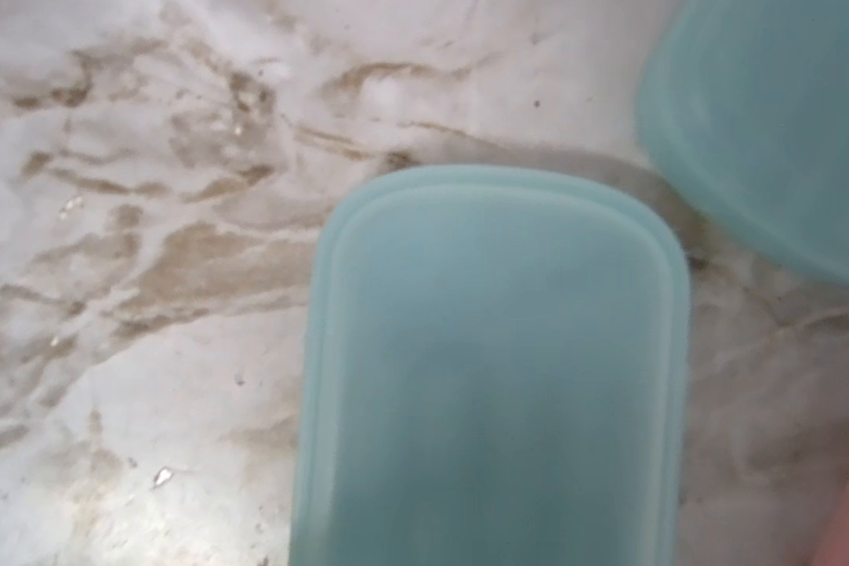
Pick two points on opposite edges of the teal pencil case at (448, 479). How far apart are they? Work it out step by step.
Real size ≈ 8.4 cm
Edges: (298, 463), (677, 505)
Size in pixels = √((677 − 298)² + (505 − 463)²) = 381 px
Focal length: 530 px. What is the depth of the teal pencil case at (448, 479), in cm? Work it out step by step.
Depth = focal length × real size ÷ size in pixels = 530 × 8.4 ÷ 381 = 11.7 cm
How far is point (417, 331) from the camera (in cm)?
11.4
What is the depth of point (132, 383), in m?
0.116
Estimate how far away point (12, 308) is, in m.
0.116
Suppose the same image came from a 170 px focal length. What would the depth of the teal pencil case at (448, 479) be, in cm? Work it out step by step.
Depth = focal length × real size ÷ size in pixels = 170 × 8.4 ÷ 381 = 3.7 cm
